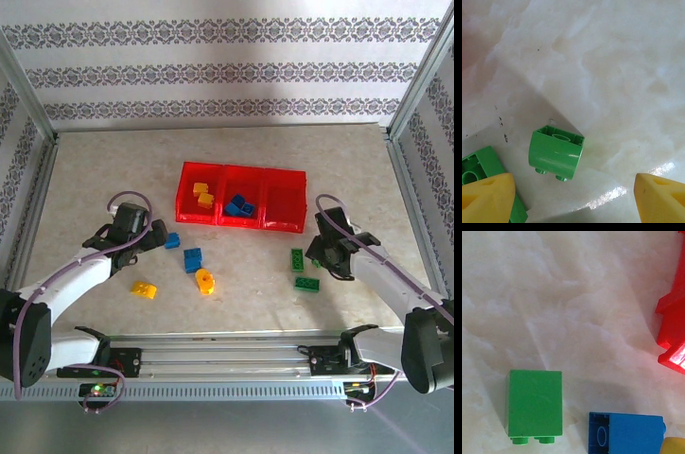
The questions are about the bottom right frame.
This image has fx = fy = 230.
Ignore everything else; how wide is the green brick @ <535, 406>?
A: 3.2 cm
B: 5.8 cm

A: 3.2 cm

What distance is there between the green brick @ <535, 406> and the blue brick @ <625, 439>?
A: 23.5 cm
B: 11.9 cm
C: 6.0 cm

C: 6.0 cm

